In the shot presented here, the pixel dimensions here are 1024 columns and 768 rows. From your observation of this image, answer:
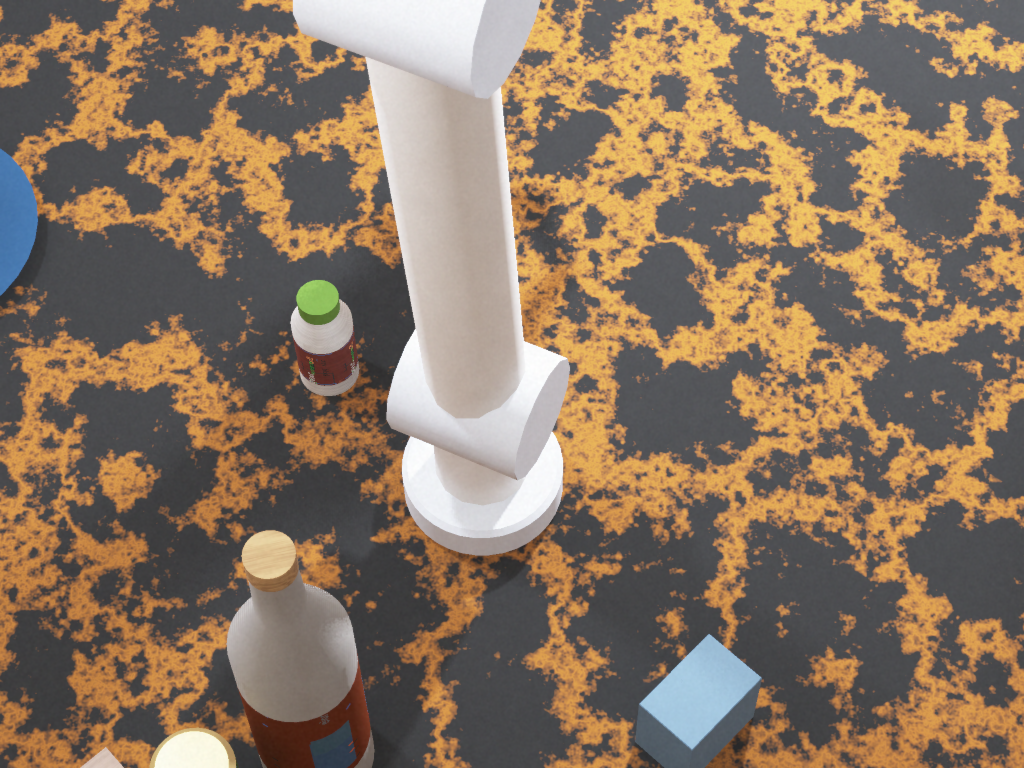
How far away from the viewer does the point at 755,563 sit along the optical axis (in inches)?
58.90

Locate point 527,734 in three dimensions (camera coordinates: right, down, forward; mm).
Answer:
(11, 238, 1432)

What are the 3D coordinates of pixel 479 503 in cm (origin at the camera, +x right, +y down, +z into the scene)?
(-2.3, 8.4, 148.2)

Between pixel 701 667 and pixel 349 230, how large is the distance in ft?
1.563

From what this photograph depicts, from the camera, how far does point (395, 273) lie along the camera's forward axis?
1628mm

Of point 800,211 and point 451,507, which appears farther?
point 800,211

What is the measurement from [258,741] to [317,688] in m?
0.114

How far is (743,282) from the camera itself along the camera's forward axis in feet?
5.313

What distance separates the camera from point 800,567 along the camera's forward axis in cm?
149.4

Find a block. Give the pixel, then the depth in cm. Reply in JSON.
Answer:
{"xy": [697, 707], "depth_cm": 136.9}

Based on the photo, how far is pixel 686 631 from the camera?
1.470m

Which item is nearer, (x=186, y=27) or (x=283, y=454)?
(x=283, y=454)

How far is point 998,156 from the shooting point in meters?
1.679

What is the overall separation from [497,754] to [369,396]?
0.976 ft

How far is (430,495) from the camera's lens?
1.488 m

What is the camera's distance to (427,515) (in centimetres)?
148.2

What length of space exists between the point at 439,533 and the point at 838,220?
41.7 centimetres
